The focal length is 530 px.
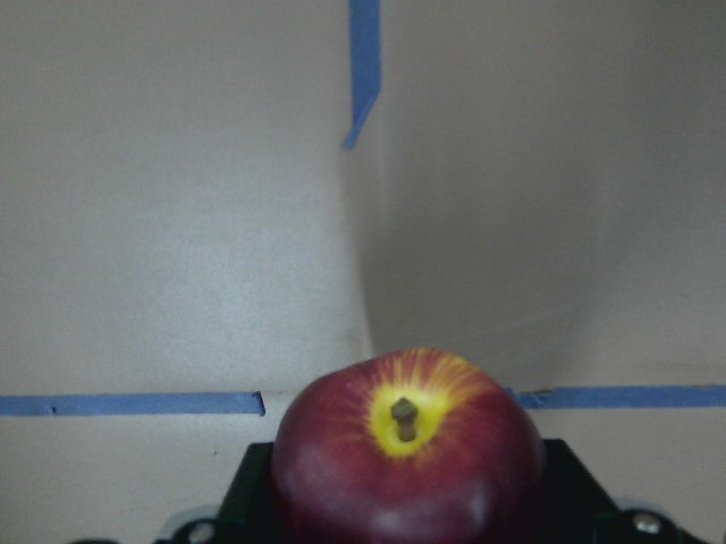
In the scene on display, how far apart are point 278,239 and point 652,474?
0.177 meters

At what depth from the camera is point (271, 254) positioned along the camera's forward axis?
0.192 metres

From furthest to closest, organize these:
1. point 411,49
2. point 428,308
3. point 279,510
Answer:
point 428,308 → point 411,49 → point 279,510

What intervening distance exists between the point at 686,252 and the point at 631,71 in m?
0.065

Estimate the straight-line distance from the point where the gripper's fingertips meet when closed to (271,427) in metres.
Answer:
0.076

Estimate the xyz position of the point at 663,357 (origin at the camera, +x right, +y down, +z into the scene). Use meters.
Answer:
(0.111, 0.031, 0.196)

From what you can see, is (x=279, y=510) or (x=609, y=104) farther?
(x=609, y=104)

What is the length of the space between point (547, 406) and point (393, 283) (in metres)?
0.079

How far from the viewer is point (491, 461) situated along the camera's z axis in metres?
0.117

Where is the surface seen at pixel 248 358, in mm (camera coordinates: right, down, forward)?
(-45, 33, 207)

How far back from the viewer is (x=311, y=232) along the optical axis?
18.8 centimetres

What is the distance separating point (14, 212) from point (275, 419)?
12.6cm

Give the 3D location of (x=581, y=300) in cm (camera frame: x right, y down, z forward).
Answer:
(7.8, 1.0, 19.0)

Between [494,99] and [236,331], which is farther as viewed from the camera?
[236,331]

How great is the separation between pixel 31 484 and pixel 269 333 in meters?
0.136

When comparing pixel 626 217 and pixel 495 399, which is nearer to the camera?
pixel 495 399

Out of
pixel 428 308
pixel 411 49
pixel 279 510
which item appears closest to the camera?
pixel 279 510

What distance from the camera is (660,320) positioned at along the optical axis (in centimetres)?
19.1

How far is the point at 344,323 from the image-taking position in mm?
199

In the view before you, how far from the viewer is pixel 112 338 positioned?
207 millimetres

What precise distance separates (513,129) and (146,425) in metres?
0.184

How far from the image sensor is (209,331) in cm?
20.4

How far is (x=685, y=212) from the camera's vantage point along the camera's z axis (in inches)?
7.00

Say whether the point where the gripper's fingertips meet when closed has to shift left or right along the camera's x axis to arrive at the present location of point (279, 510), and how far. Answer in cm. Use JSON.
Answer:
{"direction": "left", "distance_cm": 3.2}

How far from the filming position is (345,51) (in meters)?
0.168

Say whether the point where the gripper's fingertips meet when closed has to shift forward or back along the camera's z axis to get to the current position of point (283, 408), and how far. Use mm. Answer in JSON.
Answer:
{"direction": "forward", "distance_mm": 53}

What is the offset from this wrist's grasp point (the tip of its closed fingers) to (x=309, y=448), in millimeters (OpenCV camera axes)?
(-25, -17, -37)
